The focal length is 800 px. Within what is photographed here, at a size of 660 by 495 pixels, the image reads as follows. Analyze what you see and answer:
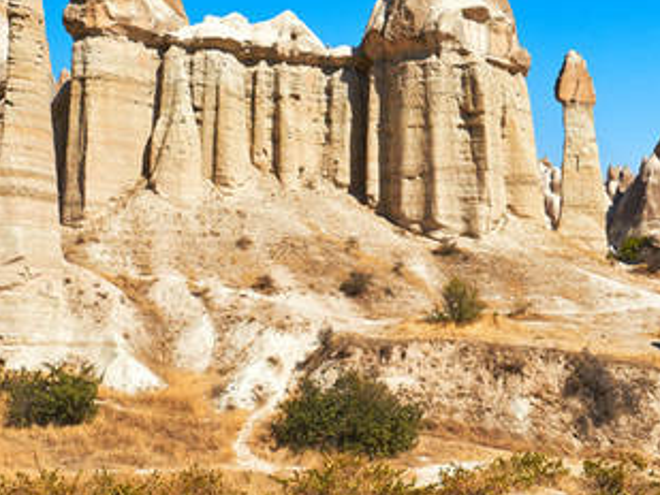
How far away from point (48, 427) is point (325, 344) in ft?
29.1

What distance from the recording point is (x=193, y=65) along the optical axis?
124 ft

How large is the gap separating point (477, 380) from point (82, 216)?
19.8m

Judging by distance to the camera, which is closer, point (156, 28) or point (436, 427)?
point (436, 427)

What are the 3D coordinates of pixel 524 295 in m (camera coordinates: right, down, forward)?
(7.84, 1.88, 32.29)

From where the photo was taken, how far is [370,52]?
40349 millimetres

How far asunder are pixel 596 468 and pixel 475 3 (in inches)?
1123

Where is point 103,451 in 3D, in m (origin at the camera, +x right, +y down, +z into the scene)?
(-4.70, 4.20, 16.72)

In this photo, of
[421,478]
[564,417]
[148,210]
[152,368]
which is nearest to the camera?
[421,478]

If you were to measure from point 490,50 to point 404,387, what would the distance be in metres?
23.0

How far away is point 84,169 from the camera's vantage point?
113 ft

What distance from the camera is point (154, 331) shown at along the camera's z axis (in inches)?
1035

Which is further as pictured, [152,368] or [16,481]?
[152,368]

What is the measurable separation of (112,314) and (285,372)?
593 centimetres

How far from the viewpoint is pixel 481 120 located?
123ft

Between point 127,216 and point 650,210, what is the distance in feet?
154

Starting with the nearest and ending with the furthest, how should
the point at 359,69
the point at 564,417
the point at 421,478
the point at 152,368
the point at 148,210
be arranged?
the point at 421,478 < the point at 564,417 < the point at 152,368 < the point at 148,210 < the point at 359,69

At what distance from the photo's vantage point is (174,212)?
113 feet

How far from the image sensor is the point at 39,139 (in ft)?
78.9

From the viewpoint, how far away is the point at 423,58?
3818cm

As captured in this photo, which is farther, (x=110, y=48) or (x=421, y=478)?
(x=110, y=48)

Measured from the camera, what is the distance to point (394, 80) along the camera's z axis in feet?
128

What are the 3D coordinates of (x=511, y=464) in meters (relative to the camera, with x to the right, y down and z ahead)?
(3.66, 4.34, 16.28)
